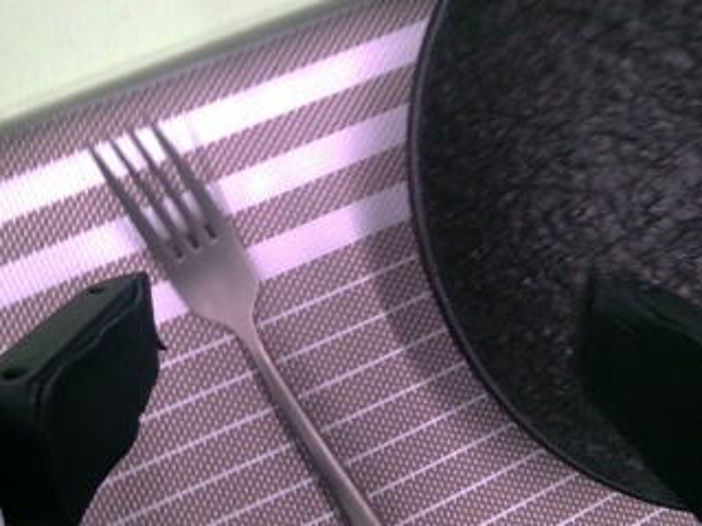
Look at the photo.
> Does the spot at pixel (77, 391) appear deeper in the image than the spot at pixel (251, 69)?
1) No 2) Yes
1)
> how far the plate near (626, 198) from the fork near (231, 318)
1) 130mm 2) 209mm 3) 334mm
1)
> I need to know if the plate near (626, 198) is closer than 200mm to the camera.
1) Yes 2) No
1)
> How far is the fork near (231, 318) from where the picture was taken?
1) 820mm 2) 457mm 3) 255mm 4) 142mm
4)
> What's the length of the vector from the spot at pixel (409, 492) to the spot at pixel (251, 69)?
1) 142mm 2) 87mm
1)
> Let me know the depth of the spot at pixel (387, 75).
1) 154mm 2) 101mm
1)
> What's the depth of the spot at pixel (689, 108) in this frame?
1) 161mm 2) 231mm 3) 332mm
1)
